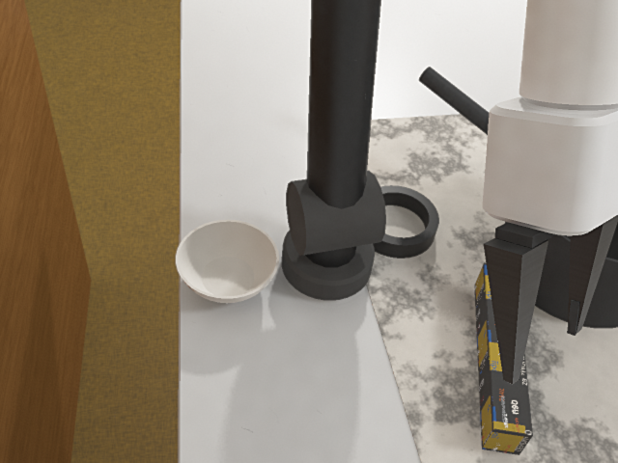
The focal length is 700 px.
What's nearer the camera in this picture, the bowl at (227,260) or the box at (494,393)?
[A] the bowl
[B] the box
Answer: B
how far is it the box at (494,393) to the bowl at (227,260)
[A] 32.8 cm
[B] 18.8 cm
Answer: A
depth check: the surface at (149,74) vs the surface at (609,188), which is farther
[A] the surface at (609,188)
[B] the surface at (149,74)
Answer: B
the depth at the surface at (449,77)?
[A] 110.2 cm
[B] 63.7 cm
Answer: A
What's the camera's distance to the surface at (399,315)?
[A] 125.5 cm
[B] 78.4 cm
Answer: B
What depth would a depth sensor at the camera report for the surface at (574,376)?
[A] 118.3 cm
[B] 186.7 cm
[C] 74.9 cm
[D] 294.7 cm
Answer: C
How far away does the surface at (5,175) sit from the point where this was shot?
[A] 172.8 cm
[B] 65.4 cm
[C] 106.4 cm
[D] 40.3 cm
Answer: C
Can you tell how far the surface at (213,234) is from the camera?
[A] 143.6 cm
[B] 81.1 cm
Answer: B
